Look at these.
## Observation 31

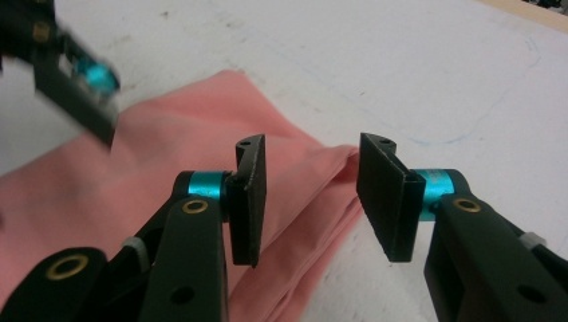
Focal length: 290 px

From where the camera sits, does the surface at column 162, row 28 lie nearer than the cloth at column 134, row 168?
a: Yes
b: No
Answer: b
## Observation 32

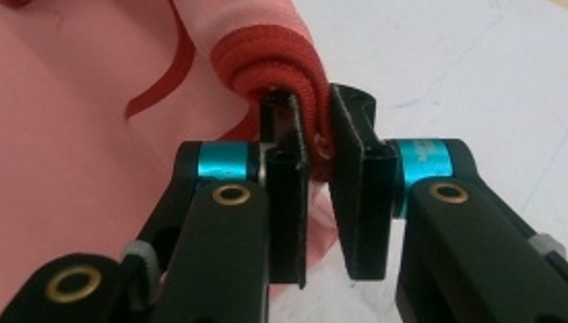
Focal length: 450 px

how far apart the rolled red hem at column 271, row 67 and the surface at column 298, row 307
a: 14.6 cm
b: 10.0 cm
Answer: b
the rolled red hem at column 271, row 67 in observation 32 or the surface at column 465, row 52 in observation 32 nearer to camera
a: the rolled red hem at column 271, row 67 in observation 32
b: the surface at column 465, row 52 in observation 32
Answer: a
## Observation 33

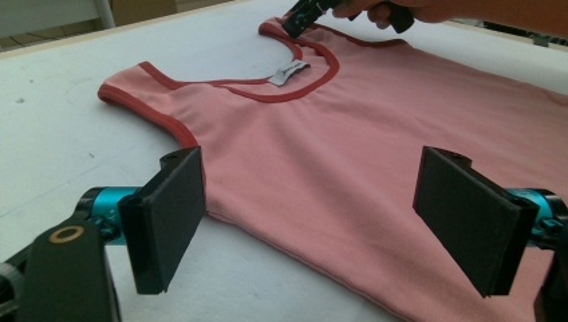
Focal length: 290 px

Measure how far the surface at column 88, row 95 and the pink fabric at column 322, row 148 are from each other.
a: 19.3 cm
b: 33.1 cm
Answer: a
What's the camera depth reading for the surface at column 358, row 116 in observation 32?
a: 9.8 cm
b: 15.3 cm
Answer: a
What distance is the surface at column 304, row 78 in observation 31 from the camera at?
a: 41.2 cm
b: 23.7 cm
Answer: b
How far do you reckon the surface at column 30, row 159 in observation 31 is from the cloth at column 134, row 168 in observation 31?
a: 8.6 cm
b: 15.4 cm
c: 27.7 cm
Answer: a
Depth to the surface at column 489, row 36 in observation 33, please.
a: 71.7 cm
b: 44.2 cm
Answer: b
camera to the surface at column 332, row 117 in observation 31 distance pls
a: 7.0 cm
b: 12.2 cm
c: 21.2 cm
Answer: c
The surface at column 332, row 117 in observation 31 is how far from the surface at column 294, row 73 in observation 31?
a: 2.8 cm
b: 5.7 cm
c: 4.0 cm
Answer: b
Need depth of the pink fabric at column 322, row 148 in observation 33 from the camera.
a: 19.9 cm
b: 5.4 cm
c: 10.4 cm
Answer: a
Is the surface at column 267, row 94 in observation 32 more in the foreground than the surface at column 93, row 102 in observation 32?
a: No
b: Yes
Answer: b
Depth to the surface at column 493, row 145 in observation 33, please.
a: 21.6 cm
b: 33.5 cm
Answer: a
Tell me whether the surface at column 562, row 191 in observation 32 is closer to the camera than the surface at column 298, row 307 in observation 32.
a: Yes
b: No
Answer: b
